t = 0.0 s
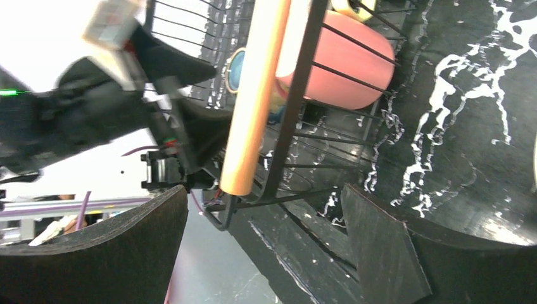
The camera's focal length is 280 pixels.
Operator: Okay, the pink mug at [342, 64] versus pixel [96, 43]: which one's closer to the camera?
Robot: pixel [96, 43]
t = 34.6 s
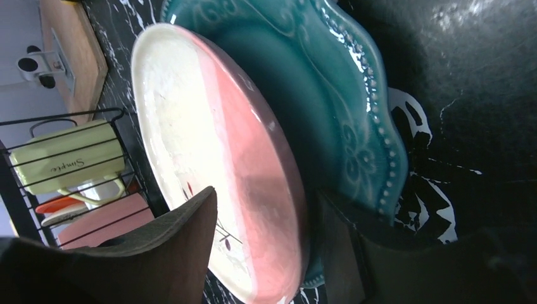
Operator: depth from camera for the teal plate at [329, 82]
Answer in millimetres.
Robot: 120 mm
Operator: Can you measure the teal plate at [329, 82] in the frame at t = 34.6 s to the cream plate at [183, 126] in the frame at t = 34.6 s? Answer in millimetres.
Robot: 116 mm
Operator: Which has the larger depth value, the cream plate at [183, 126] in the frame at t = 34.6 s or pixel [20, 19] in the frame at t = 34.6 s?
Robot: pixel [20, 19] in the frame at t = 34.6 s
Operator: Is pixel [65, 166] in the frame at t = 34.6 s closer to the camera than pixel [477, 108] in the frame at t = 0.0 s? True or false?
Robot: false
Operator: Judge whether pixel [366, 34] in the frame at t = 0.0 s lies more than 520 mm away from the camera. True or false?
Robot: false
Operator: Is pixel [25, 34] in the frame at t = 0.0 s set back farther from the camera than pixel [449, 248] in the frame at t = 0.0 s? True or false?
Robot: true
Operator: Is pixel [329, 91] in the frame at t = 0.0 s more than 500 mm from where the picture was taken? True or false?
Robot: false
